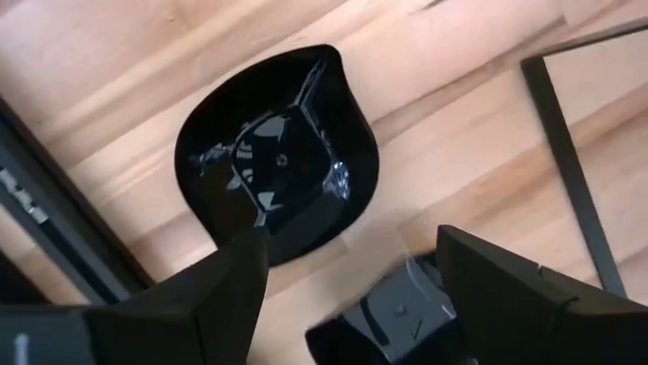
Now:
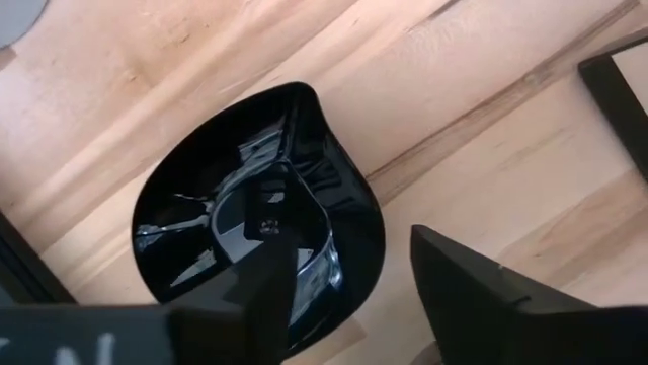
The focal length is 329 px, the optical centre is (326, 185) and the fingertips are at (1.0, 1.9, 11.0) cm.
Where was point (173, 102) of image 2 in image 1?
[209, 46]
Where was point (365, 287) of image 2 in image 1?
[358, 209]
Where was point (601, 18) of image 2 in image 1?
[542, 28]
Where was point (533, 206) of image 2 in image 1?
[478, 161]
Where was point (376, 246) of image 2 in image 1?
[374, 177]
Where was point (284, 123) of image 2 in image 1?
[311, 76]
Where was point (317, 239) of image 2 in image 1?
[322, 172]
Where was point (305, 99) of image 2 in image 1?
[330, 60]
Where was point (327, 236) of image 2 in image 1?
[330, 169]
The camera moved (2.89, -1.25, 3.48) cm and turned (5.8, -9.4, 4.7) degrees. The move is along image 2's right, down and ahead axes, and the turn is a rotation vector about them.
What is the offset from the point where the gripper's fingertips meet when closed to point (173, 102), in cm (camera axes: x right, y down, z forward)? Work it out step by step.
Match in image 1: (209, 46)
Lens distortion: small
With the camera's turn undone = (209, 46) rotated by (-5.8, 9.4, -4.7) degrees = (261, 96)
Shift in x = 261 - 173 = 88 px
Pixels from centre = 261 - 326 = -65 px
Depth = (focal length * move right - pixels from centre * move ahead) / shift = (329 * 2.89 - (-65) * 3.48) / 88 = (950.81 - (-226.2)) / 88 = 1177.01 / 88 = 13.4 cm
Right of the camera = (x - centre x) * depth / focal length = (173 - 326) * 13.4 / 329 = -6.2 cm
Down from the camera = (y - centre y) * depth / focal length = (102 - 185) * 13.4 / 329 = -3.4 cm
Offset = (right, down, depth) - fingertips = (-6.2, -3.4, 13.4) - (1.0, 1.9, 11.0) = (-7.2, -5.3, 2.4) cm
If I closed now, would that point be between the fingertips? no
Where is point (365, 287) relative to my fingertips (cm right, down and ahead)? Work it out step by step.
Match in image 1: (358, 209)
Lens distortion: small
With the camera's turn undone = (358, 209) rotated by (-5.8, 9.4, -4.7) degrees = (418, 239)
Shift in x = 418 - 365 = 53 px
Pixels from centre = 418 - 326 = 92 px
Depth = (focal length * move right - pixels from centre * move ahead) / shift = (329 * 2.89 - 92 * 3.48) / 53 = (950.81 - 320.16) / 53 = 630.65 / 53 = 11.9 cm
Right of the camera = (x - centre x) * depth / focal length = (365 - 326) * 11.9 / 329 = 1.4 cm
Down from the camera = (y - centre y) * depth / focal length = (287 - 185) * 11.9 / 329 = 3.7 cm
Offset = (right, down, depth) - fingertips = (1.4, 3.7, 11.9) - (1.0, 1.9, 11.0) = (0.4, 1.8, 0.9) cm
If I closed now, would that point be between the fingertips? no
